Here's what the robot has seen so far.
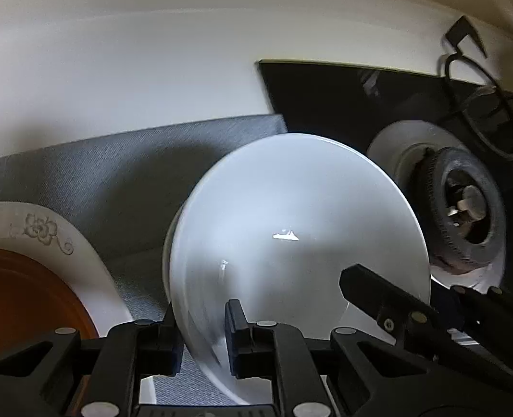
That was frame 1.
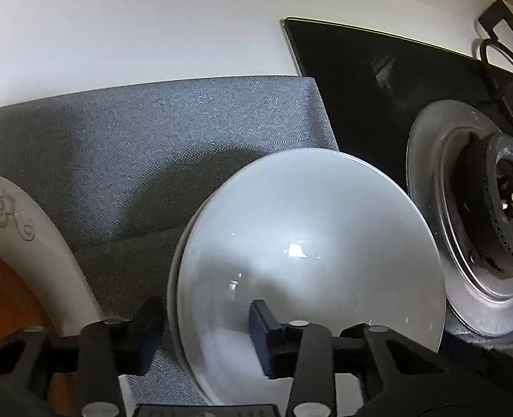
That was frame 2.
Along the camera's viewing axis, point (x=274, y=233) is 6.3 inches out.
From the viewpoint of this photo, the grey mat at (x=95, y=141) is 6.9 inches away.
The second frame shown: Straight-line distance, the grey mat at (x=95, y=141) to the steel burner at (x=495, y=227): 10.2 inches.
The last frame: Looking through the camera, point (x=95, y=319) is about 5.1 inches away.
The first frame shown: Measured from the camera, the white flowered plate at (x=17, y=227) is 7.0 inches away.
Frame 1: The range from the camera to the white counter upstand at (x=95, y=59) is 10.7 inches.
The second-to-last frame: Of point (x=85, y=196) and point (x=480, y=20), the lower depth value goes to point (x=85, y=196).
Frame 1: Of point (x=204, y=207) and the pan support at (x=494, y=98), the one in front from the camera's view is point (x=204, y=207).
